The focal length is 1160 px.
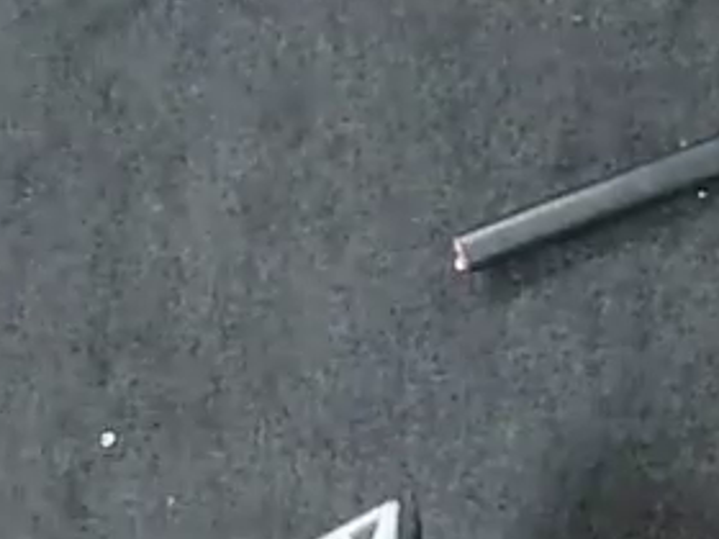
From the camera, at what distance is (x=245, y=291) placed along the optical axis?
0.160 metres

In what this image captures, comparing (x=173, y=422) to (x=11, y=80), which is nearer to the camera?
(x=173, y=422)

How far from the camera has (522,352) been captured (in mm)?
144

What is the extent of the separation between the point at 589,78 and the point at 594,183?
0.014m

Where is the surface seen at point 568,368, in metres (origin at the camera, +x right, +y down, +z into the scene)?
(0.026, 0.012, 0.142)

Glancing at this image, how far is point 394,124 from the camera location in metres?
0.157

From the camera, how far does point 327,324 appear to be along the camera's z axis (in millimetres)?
155

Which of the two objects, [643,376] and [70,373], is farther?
[70,373]

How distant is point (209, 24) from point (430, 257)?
0.049 metres

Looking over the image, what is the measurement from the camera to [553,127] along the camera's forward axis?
14.9 centimetres

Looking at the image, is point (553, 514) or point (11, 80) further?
point (11, 80)

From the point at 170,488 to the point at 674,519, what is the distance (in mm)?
67

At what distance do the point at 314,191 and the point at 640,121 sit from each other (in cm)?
4.4

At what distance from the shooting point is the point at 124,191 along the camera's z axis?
170 mm

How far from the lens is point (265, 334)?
0.517 ft

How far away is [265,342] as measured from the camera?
15.7cm

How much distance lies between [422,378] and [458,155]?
0.030 metres

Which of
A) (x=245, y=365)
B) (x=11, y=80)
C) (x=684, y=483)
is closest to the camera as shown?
(x=684, y=483)

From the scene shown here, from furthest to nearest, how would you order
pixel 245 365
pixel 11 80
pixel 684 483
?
pixel 11 80 → pixel 245 365 → pixel 684 483

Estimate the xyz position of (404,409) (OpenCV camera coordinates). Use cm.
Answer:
(0.6, 1.8, 14.8)

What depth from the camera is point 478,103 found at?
0.503ft

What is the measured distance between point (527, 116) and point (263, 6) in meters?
0.042

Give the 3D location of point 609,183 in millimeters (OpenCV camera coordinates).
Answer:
(31, -11, 144)
